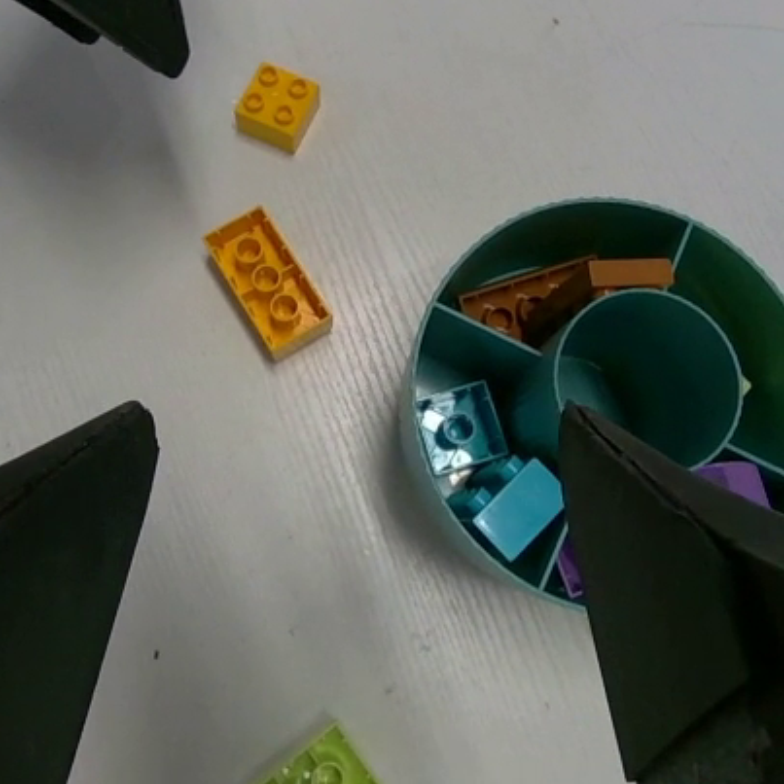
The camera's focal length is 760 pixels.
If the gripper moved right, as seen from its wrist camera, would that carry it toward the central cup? yes
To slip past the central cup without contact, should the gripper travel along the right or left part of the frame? left
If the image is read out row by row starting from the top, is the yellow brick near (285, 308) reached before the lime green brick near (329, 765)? yes
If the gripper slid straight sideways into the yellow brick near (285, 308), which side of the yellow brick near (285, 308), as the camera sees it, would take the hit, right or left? right
